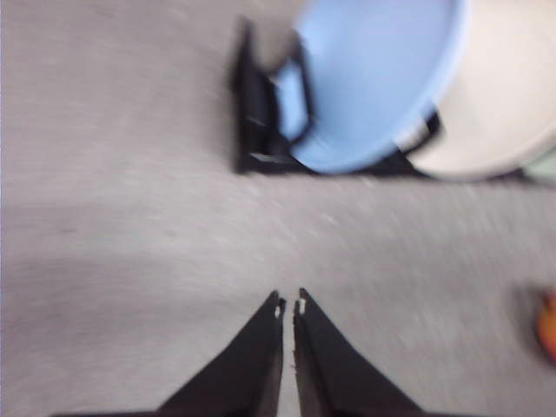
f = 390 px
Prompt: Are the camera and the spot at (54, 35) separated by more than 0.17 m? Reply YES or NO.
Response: YES.

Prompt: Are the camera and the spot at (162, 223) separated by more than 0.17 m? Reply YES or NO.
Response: YES.

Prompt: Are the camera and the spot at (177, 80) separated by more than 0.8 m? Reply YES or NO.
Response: NO.

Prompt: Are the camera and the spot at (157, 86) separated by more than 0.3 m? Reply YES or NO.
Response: YES.

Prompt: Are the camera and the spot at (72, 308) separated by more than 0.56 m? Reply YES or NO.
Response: NO.

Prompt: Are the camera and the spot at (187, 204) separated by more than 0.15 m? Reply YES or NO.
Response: YES.

